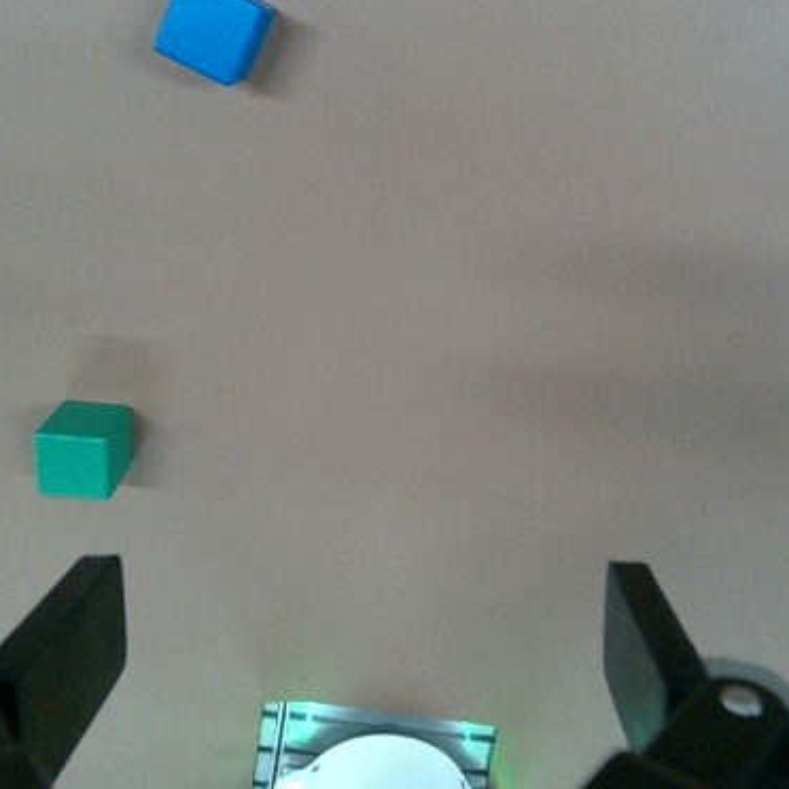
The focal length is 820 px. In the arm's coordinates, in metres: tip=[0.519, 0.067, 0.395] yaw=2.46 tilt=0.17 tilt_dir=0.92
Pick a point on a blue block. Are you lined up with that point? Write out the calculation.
Blue block: at (213, 30)
Spot straight below the gripper: (400, 204)
Error right in the picture ≈ -0.104 m
Error up in the picture ≈ 0.113 m
Picture right, in the arm's axes = (cos(yaw), sin(yaw)) = (cos(2.46), sin(2.46)) = (-0.777, 0.630)
Picture up, in the arm's axes = (-sin(yaw), cos(yaw)) = (-0.630, -0.777)
Move = error right × picture right + error up × picture up = -0.104 × (-0.777, 0.630) + 0.113 × (-0.630, -0.777) = (0.010, -0.153) m
Goal = tip + move = (0.519, 0.067) + (0.010, -0.153) = (0.529, -0.086) m
Length of the move = √(0.010² + (-0.153)²) = 0.153 m
Lined up (within 0.02 m)? 0.153 ≥ 0.02, so no
